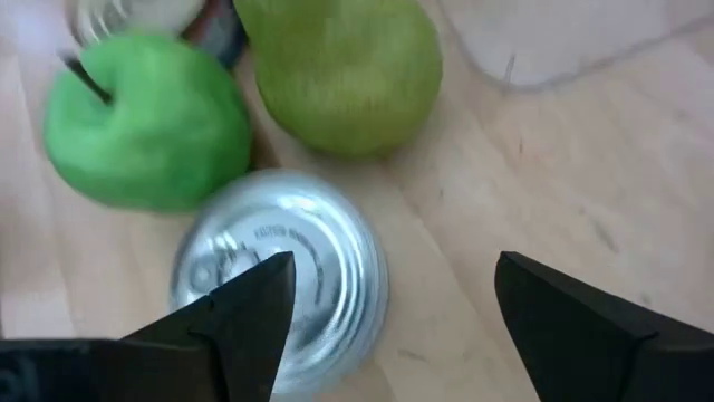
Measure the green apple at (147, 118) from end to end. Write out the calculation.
Actual span ≈ 7.1 cm
Opposite edges: (147, 36), (147, 210)
Apparent span = 210 − 36 = 174 px
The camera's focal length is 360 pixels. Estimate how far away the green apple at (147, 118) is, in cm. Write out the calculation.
Distance = focal length × actual span / apparent span = 360 × 7.1 / 174 = 14.7 cm
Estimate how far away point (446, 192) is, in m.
0.170
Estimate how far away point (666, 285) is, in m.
0.141
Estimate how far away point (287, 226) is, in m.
0.140
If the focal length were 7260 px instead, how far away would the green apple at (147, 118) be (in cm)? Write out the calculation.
Distance = focal length × actual span / apparent span = 7260 × 7.1 / 174 = 296.2 cm
